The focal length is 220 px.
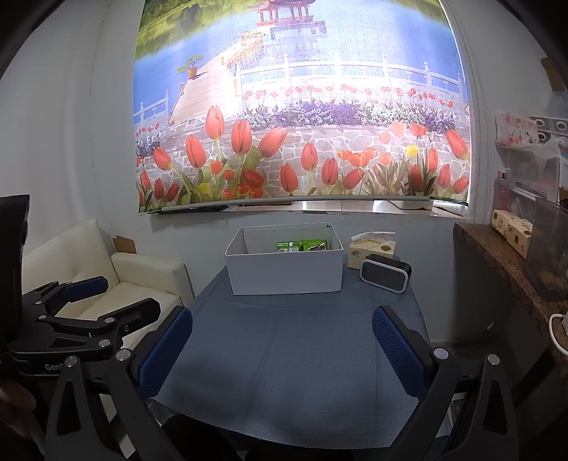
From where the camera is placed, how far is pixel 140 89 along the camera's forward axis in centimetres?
65.2

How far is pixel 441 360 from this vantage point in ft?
0.192

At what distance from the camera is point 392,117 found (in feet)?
1.859

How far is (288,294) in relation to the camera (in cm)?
54.8

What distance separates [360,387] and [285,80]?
0.839 m

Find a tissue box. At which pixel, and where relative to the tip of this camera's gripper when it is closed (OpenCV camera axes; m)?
(371, 250), offset (0.252, -0.020, 0.443)

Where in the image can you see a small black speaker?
(385, 273)

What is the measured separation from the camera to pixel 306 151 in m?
0.679

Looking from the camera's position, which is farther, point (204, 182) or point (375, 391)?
point (204, 182)

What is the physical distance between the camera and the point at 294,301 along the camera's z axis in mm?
517

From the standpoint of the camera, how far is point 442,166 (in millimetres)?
608

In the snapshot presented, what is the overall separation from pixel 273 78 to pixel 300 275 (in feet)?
2.099

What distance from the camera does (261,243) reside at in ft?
2.334

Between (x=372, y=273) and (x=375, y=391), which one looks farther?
(x=372, y=273)

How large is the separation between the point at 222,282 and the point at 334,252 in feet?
1.082

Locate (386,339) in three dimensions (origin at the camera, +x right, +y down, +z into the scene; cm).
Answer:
(5.3, 4.7, 9.2)

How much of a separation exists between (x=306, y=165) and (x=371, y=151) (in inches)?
9.09

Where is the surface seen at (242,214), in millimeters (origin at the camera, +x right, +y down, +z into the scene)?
(-152, -119, 852)
